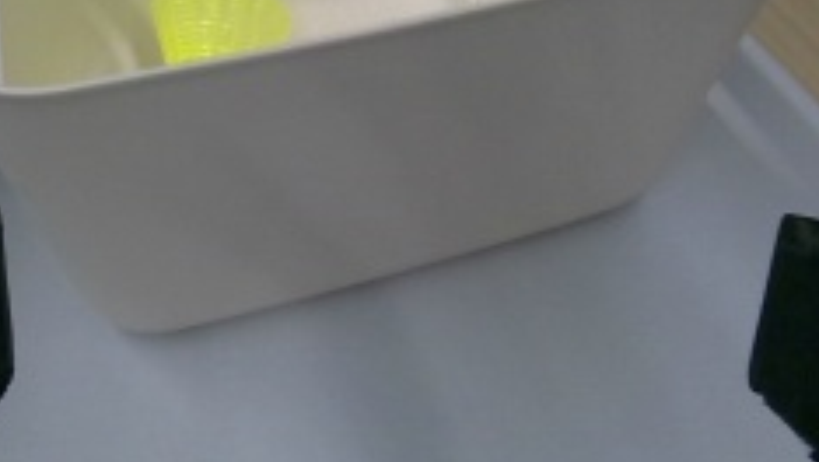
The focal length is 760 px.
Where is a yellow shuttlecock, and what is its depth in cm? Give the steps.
Pixel: (218, 15)
Endpoints: (154, 23), (281, 2)
Apparent span = sqrt((281 - 154)^2 + (23 - 2)^2) = 129 px
Actual span ≈ 5.7 cm
Depth = focal length * actual span / apparent span = 760 * 5.7 / 129 = 33.6 cm
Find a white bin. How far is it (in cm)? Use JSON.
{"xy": [470, 106], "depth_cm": 21.9}
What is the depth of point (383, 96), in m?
0.202
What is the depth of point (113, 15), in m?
0.368
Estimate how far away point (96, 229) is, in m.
0.225
